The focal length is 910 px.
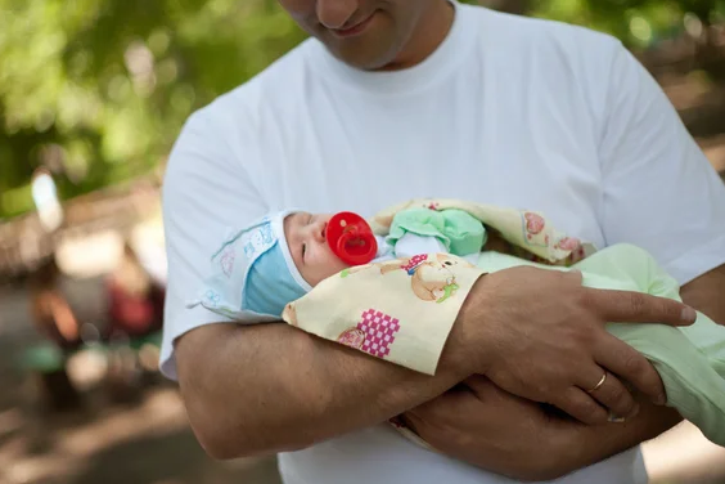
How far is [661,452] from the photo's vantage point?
5.50 m

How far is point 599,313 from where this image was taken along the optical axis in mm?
1756

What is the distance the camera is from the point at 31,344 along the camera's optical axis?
11.5m

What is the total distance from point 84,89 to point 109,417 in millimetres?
2960

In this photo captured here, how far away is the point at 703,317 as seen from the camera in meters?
1.94

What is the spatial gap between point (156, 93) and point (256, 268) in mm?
5524

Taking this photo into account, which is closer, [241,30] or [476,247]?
[476,247]

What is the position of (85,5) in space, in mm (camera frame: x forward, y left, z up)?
(6259, 1907, 1624)

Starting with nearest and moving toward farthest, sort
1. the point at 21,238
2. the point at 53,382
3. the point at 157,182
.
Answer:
the point at 53,382 → the point at 157,182 → the point at 21,238

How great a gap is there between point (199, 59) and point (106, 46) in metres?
0.75

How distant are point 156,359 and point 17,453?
4.93ft

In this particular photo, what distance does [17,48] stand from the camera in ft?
27.5

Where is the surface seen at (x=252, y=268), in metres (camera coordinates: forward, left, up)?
(1.97, 0.24, -0.06)

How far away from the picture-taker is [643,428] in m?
1.89

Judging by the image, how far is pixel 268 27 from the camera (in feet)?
22.1

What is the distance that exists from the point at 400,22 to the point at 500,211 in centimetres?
49

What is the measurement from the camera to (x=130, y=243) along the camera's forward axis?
8.31m

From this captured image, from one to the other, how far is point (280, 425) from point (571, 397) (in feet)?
1.86

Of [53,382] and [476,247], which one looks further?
[53,382]

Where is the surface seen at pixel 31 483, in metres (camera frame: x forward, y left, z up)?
(7.11, 2.58, -1.88)

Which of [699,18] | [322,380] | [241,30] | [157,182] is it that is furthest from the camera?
[157,182]

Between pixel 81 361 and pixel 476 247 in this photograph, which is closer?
pixel 476 247

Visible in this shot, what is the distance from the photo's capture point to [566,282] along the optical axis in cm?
177
